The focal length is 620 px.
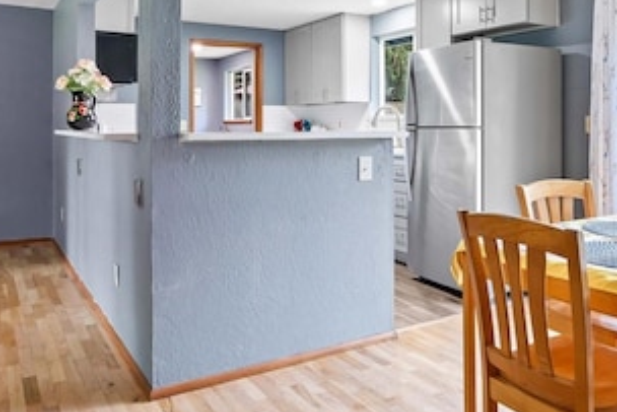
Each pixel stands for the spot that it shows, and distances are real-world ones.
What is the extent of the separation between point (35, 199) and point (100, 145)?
2714 mm

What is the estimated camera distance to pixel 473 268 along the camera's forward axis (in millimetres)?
1676

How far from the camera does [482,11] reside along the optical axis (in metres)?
4.13

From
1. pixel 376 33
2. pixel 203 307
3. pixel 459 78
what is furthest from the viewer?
pixel 376 33

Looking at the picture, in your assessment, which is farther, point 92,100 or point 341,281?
point 92,100

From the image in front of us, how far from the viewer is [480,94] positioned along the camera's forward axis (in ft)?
12.2

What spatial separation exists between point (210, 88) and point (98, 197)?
19.2 feet

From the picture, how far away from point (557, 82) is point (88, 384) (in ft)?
10.7

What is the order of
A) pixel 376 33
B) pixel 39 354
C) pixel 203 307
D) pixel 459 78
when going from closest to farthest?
pixel 203 307, pixel 39 354, pixel 459 78, pixel 376 33

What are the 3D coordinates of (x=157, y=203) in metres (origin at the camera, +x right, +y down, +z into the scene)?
(-0.60, -0.02, 2.54)

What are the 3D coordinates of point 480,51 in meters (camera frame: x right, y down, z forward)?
(1.08, -0.97, 3.71)

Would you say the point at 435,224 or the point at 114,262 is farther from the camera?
the point at 435,224

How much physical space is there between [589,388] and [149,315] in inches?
70.0

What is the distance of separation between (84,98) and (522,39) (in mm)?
3011

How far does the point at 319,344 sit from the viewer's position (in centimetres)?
302

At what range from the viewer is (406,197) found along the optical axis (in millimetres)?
4609

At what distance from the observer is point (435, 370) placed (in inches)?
112

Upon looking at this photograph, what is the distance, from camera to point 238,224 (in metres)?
2.73

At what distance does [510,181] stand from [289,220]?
1742mm

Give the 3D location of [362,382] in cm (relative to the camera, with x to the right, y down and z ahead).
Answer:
(24, 75, 275)

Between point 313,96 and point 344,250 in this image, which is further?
point 313,96

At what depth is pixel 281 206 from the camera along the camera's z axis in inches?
111

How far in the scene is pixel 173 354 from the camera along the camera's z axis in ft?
8.83
